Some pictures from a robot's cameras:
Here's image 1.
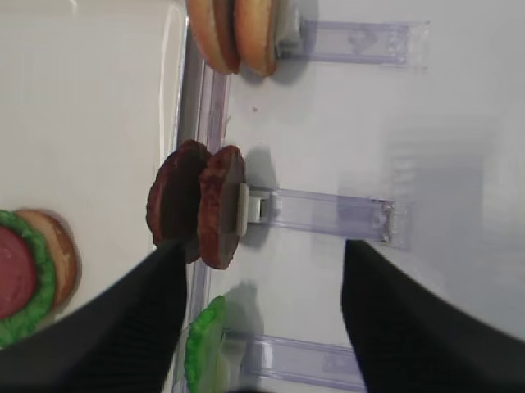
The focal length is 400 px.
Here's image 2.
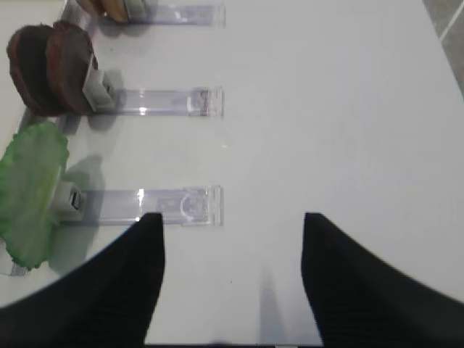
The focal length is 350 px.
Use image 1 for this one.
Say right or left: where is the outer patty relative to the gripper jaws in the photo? left
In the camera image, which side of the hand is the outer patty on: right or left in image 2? left
